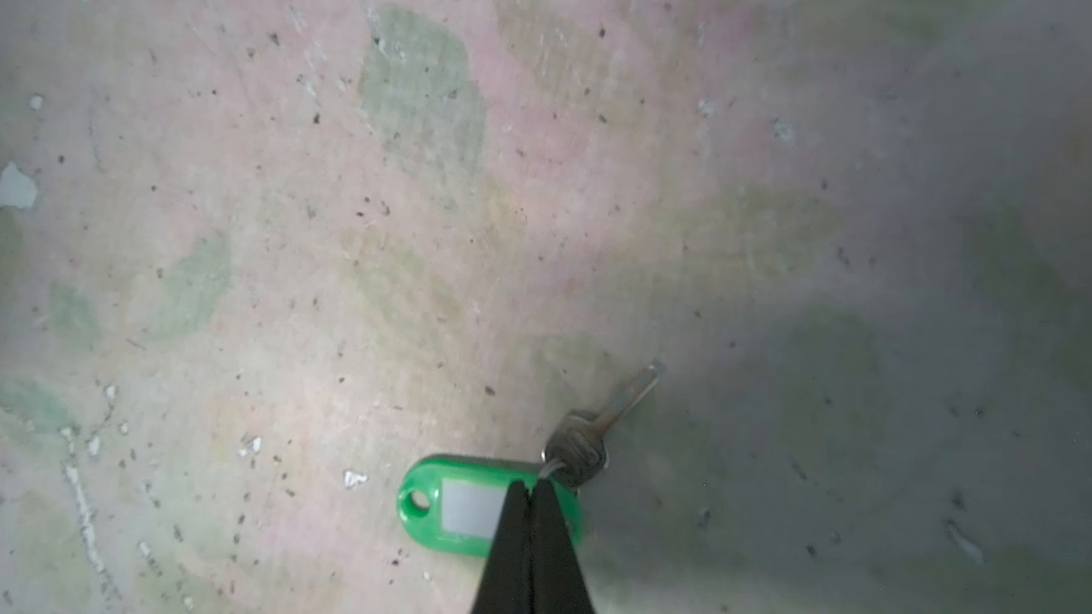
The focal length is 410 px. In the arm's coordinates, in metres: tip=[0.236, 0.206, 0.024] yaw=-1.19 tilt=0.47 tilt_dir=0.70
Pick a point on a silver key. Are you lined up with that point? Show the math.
Silver key: at (589, 440)
Going straight down, the gripper lands at: (529, 473)
Offset right in the picture ≈ 0.015 m
Offset up in the picture ≈ 0.009 m
Picture right, in the arm's axes = (cos(yaw), sin(yaw)) = (cos(-1.19), sin(-1.19)) = (0.372, -0.928)
Picture up, in the arm's axes = (-sin(yaw), cos(yaw)) = (0.928, 0.372)
Move = offset right × picture right + offset up × picture up = 0.015 × (0.372, -0.928) + 0.009 × (0.928, 0.372) = (0.014, -0.011) m
Target = tip + move = (0.236, 0.206) + (0.014, -0.011) = (0.250, 0.195) m
Distance to move = √(0.014² + (-0.011)²) = 0.018 m
Lined up (within 0.02 m)? 0.018 < 0.02, so yes
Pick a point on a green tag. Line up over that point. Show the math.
Green tag: at (463, 506)
Going straight down, the gripper lands at: (529, 473)
Offset right in the picture ≈ -0.017 m
Offset up in the picture ≈ -0.007 m
Picture right, in the arm's axes = (cos(yaw), sin(yaw)) = (cos(-1.19), sin(-1.19)) = (0.372, -0.928)
Picture up, in the arm's axes = (-sin(yaw), cos(yaw)) = (0.928, 0.372)
Move = offset right × picture right + offset up × picture up = -0.017 × (0.372, -0.928) + (-0.007) × (0.928, 0.372) = (-0.013, 0.013) m
Target = tip + move = (0.236, 0.206) + (-0.013, 0.013) = (0.223, 0.219) m
Distance to move = √((-0.013)² + 0.013²) = 0.018 m
Lined up before the move (within 0.02 m)? 0.018 < 0.02, so yes
